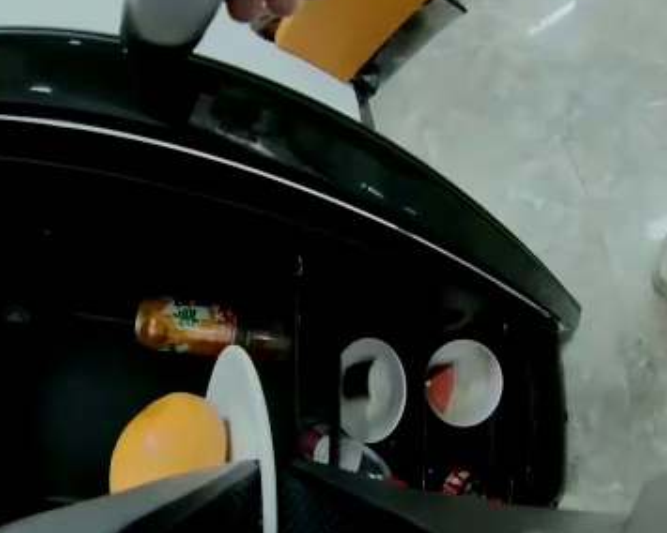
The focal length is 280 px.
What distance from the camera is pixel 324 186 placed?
0.191 meters

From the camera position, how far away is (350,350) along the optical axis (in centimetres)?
41.9

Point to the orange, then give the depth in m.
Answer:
(168, 441), 0.107 m

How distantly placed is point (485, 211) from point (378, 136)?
0.453 feet

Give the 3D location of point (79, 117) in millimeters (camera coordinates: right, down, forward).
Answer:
(-119, -85, 103)

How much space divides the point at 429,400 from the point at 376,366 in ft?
0.585

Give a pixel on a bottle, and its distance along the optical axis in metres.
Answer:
(188, 325), 0.267 metres

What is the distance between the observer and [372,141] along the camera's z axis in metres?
0.189

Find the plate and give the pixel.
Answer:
(243, 406)

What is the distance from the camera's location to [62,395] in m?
0.239

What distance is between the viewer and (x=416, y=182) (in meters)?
0.218

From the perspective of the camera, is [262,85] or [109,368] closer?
[262,85]

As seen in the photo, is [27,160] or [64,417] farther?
[64,417]

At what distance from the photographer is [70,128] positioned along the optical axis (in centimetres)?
10.4

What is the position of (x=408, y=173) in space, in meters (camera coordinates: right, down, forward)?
(0.055, -0.067, 0.211)

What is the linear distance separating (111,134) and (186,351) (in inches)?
9.13

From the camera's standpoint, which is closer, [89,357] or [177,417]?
[177,417]

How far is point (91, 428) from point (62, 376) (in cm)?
8.6

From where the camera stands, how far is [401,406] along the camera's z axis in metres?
0.336

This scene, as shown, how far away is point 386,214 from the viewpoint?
225mm
